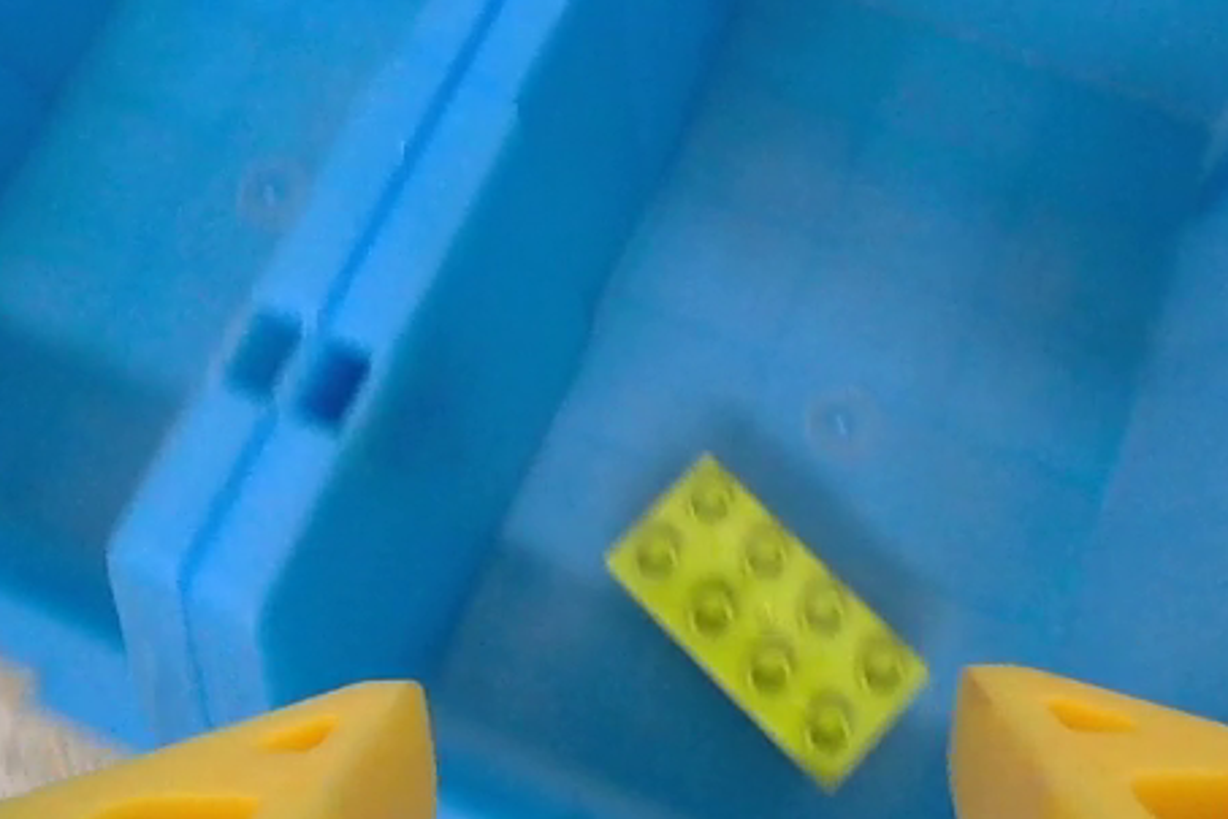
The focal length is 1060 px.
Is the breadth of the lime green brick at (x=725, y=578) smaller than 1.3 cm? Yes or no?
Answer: No.
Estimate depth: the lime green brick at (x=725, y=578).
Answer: 22.0 cm.
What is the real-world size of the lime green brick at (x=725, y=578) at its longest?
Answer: 6.4 cm.
